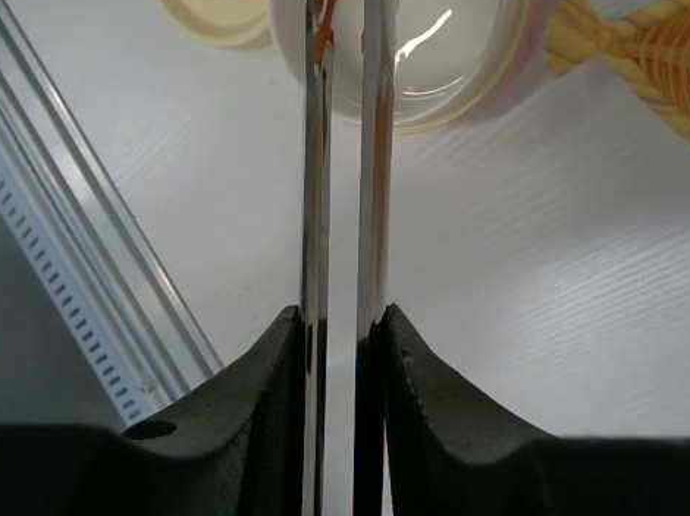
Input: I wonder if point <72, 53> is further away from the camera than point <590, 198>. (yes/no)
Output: Yes
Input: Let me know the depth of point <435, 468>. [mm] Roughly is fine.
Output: 64
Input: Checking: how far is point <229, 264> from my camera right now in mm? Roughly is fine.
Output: 382
